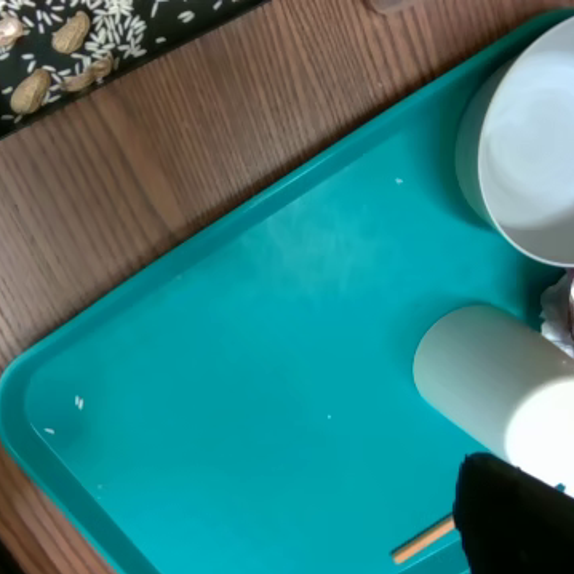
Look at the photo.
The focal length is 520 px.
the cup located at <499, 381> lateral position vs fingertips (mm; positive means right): 143
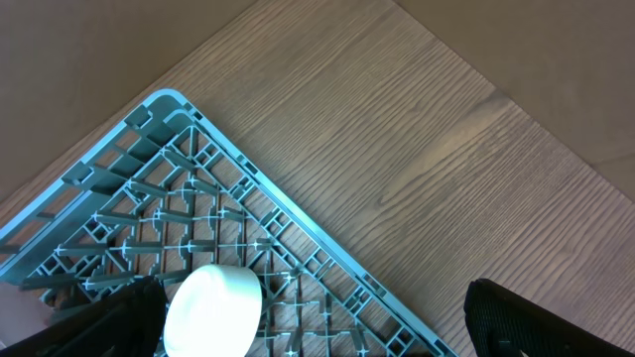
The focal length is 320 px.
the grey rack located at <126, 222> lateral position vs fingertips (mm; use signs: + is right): -258
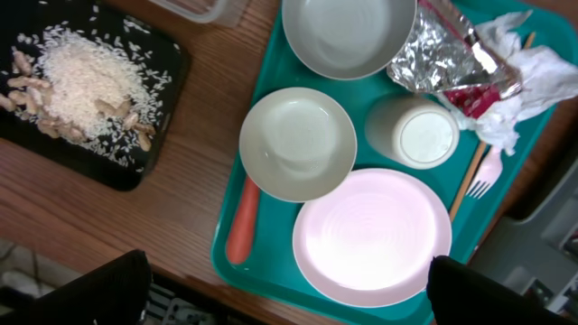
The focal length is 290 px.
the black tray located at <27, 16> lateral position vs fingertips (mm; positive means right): -297
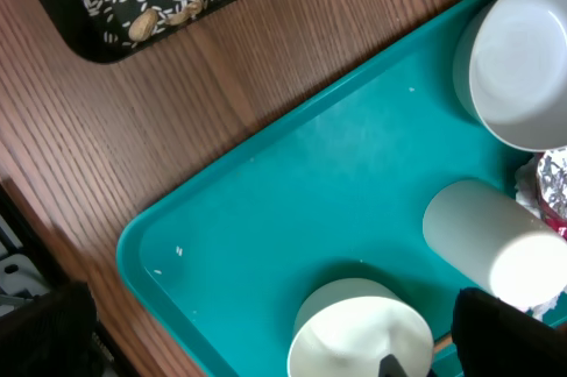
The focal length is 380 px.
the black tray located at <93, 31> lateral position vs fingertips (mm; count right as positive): -128
